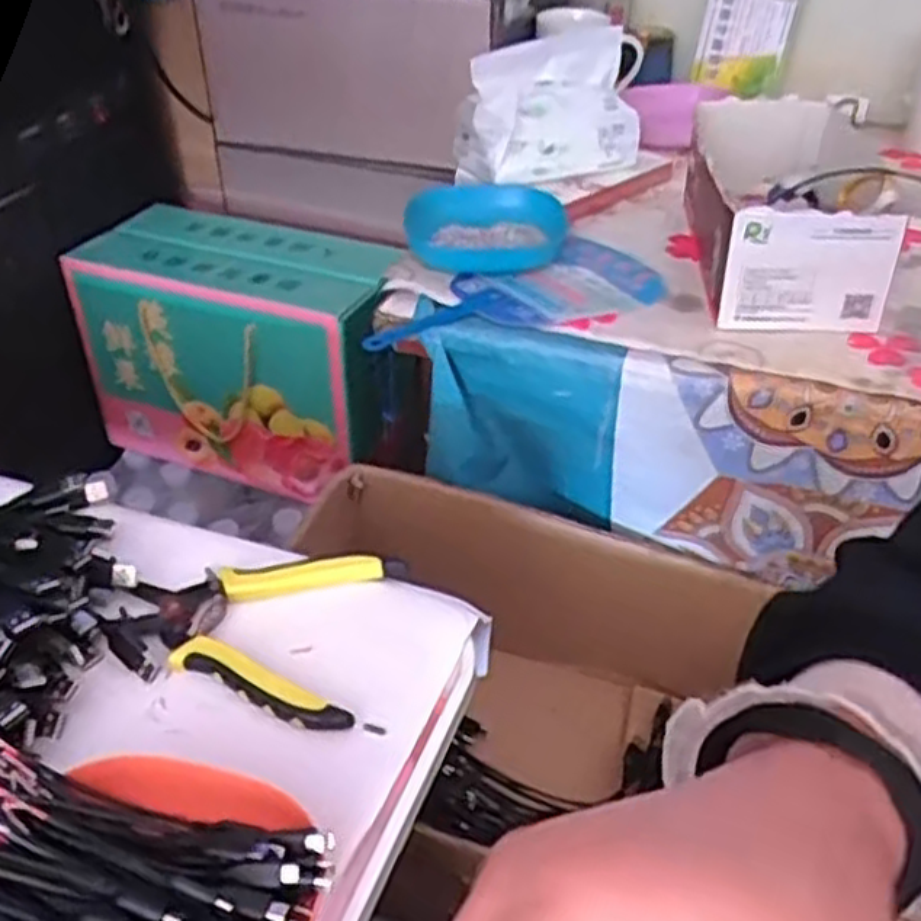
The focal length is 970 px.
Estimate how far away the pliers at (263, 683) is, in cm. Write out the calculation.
Opposite edges: (136, 583), (378, 582)
Physical size across the line of sight ≈ 12.9 cm
Size in pixels = √((378 − 136)² + (583 − 582)²) = 242 px
Depth = focal length × physical size ÷ size in pixels = 970 × 12.9 ÷ 242 = 51.7 cm
